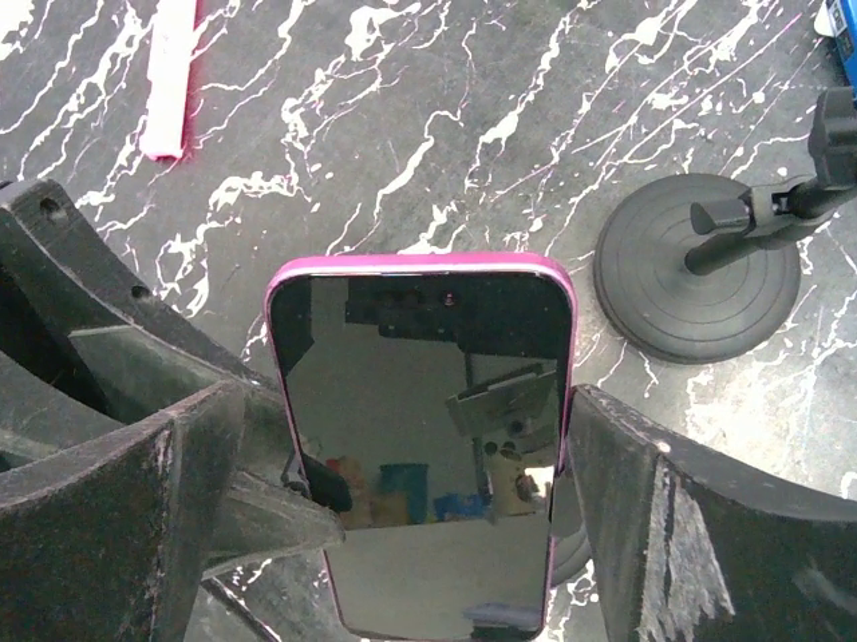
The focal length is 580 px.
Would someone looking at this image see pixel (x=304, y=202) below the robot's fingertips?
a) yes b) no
b)
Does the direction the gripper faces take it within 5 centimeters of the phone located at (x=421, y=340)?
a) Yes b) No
a)
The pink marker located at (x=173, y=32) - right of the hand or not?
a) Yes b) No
b)
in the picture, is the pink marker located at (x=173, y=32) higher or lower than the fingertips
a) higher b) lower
a)
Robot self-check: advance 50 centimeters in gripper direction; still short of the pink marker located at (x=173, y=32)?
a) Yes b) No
b)
